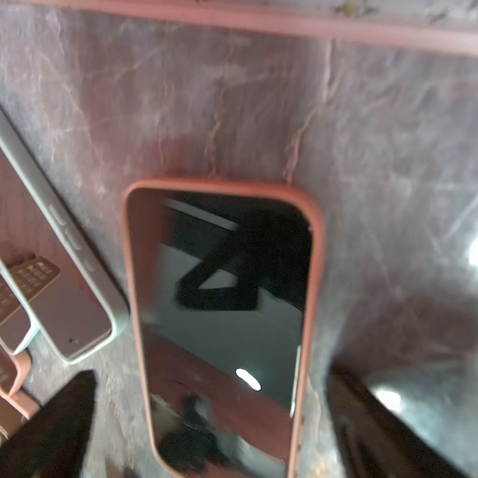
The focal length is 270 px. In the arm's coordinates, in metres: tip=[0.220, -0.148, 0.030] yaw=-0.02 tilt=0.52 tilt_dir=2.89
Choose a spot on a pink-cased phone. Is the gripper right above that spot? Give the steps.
Pink-cased phone: at (223, 310)
Going straight down, the gripper lands at: (229, 356)
Error right in the image ~ -0.003 m
Error up in the image ~ 0.019 m
Image right, in the arm's axes = (cos(yaw), sin(yaw)) = (cos(-0.02), sin(-0.02)) = (1.000, -0.020)
Image up, in the arm's axes = (-sin(yaw), cos(yaw)) = (0.020, 1.000)
Move = error right * image right + error up * image up = -0.003 * (1.000, -0.020) + 0.019 * (0.020, 1.000) = (-0.003, 0.019) m
Target = tip + move = (0.220, -0.148) + (-0.003, 0.019) = (0.217, -0.129) m
Distance to move = sqrt((-0.003)**2 + 0.019**2) = 0.019 m
Lined up (within 0.02 m)? 0.019 < 0.02, so yes
